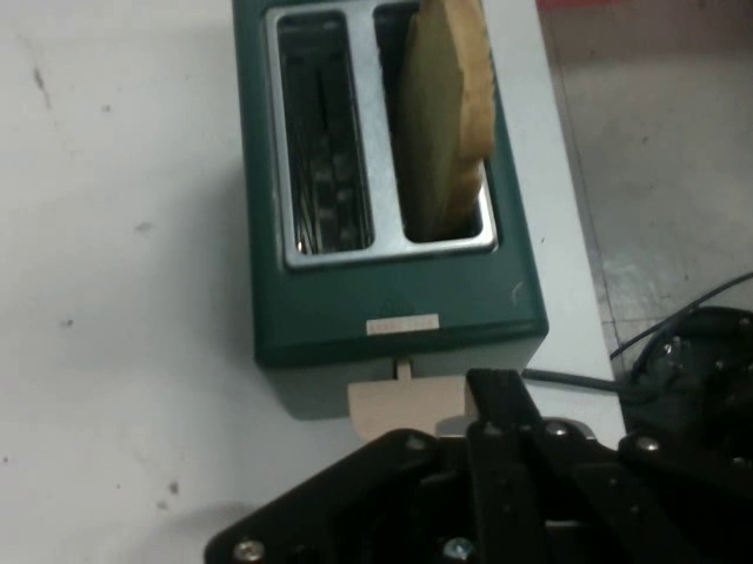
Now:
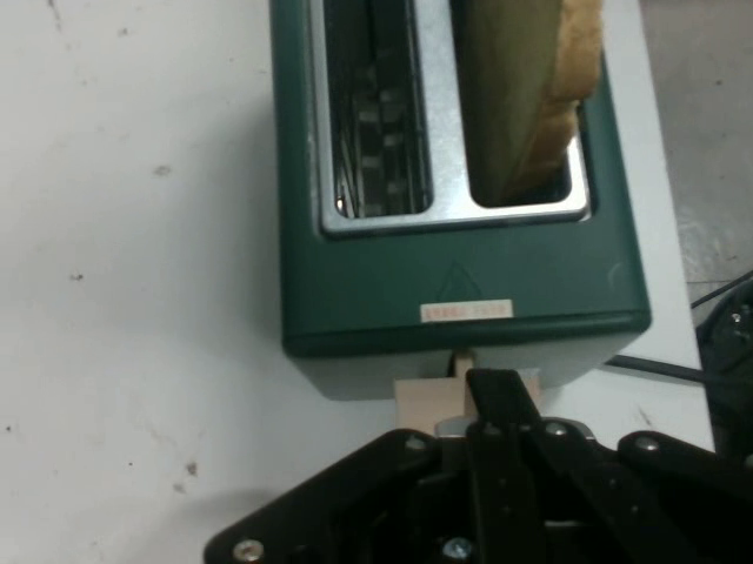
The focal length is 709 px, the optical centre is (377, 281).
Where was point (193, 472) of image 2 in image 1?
[175, 491]
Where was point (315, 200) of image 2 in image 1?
[280, 242]
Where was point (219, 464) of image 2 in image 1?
[199, 483]
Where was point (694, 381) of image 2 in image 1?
[610, 391]
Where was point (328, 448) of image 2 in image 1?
[296, 464]
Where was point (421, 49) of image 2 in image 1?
[362, 122]
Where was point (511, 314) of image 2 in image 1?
[438, 325]
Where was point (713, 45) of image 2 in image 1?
[637, 106]
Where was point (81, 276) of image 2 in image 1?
[71, 322]
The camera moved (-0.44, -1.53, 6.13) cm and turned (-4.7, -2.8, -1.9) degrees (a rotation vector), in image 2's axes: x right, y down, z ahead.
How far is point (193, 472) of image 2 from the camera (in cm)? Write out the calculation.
In image 1: (175, 491)
Lens distortion: small
Corrected for the turn = (175, 491) rotated by (4.7, 2.8, 1.9) degrees = (210, 421)
Shift in y = 421 - 472 = -51 px
Pixels from centre = 421 - 281 = 140 px
Depth = (focal length · move down - pixels from centre · move ahead) / shift = (709 · (-1.53) - 140 · 6.13) / (-51) = (-1084.77 - 858.2) / (-51) = -1942.97 / (-51) = 38.1 cm
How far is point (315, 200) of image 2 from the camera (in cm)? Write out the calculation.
In image 1: (280, 242)
Lens distortion: small
Corrected for the turn = (280, 242) rotated by (4.7, 2.8, 1.9) degrees = (317, 181)
Shift in y = 181 - 200 = -19 px
Pixels from centre = 181 - 281 = -100 px
Depth = (focal length · move down - pixels from centre · move ahead) / shift = (709 · (-1.53) - (-100) · 6.13) / (-19) = (-1084.77 - (-613)) / (-19) = -471.77 / (-19) = 24.8 cm
